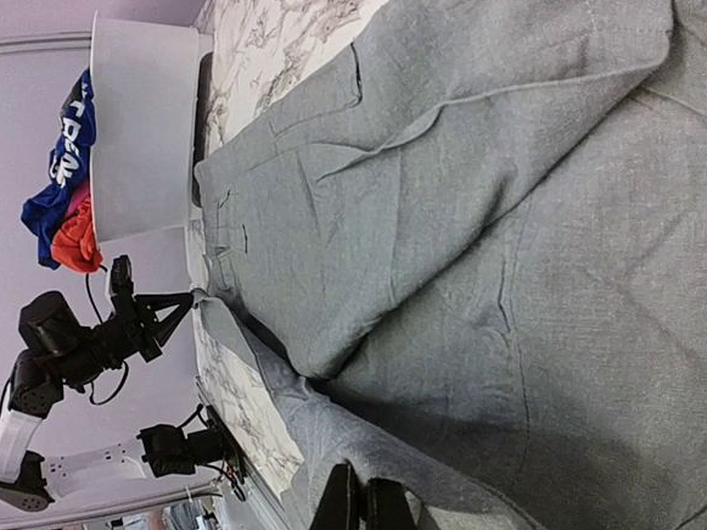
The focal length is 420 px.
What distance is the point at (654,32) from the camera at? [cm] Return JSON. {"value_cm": 9.1}
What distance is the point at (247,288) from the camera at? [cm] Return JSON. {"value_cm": 42.3}
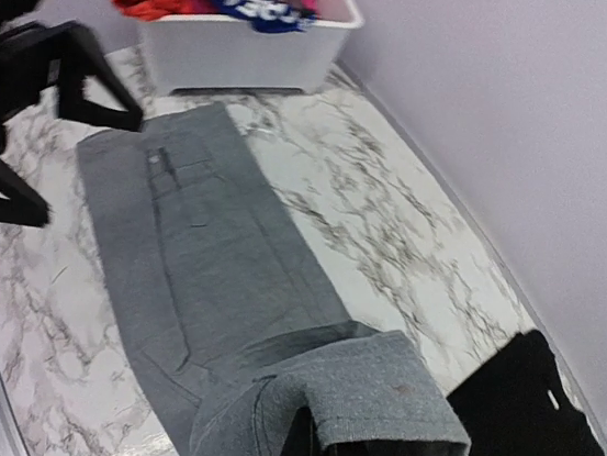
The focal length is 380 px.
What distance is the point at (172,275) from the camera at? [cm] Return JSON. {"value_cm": 43.9}
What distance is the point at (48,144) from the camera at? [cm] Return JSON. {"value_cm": 49.0}
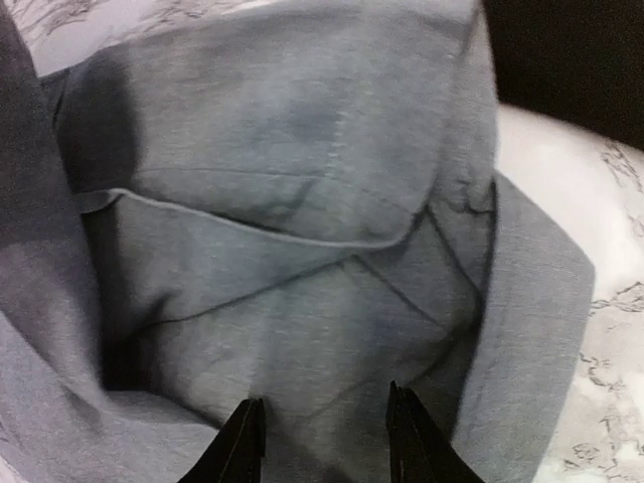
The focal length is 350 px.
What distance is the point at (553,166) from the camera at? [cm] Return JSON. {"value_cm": 9.5}
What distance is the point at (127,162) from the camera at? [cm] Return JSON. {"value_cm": 10.9}
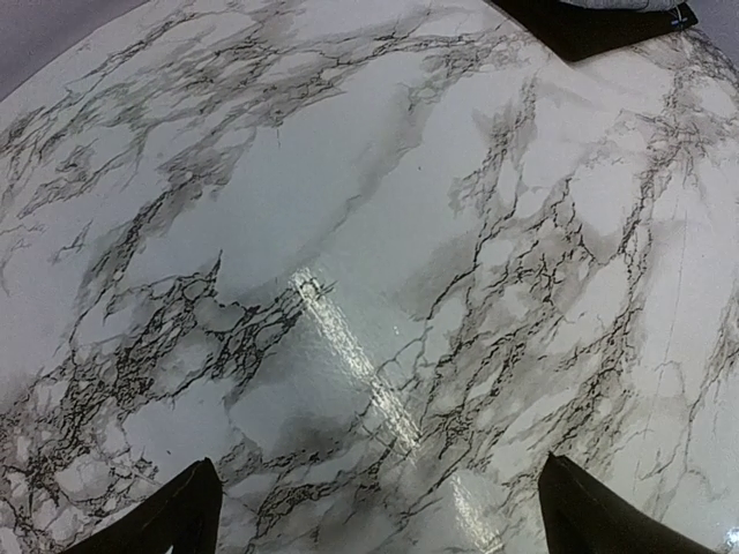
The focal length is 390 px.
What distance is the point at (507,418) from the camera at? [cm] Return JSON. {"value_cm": 16.5}
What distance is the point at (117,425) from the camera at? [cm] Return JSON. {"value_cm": 15.3}
